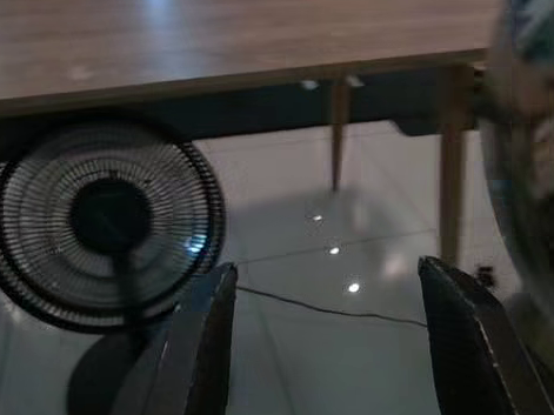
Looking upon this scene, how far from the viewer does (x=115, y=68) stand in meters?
0.459

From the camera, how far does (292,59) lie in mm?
493

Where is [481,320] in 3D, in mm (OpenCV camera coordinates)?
(34, 19, 79)

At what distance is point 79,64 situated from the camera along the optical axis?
0.461 metres

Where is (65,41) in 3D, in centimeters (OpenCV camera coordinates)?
(-21.6, -17.0, 49.8)

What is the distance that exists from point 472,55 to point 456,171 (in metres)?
0.283

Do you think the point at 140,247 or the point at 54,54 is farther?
the point at 140,247

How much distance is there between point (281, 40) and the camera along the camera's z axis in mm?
533

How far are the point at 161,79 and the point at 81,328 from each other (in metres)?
0.391

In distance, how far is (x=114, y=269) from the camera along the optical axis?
682mm

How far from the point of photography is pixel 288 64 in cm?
48.2

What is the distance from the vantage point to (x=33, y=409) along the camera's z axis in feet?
2.872

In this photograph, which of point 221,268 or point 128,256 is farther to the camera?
point 128,256

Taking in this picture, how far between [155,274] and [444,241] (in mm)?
523

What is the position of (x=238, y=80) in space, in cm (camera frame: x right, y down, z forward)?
(-3.7, -12.3, 46.7)

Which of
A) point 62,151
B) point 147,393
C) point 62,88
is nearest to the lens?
point 147,393

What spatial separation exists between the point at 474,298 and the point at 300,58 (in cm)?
44.6

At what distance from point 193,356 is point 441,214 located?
33.27 inches

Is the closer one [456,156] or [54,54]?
[54,54]

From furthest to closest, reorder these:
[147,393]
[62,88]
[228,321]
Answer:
1. [62,88]
2. [228,321]
3. [147,393]

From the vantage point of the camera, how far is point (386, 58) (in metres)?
0.517

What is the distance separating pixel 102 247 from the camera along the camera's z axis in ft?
2.166

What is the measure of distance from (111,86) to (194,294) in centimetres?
38.7
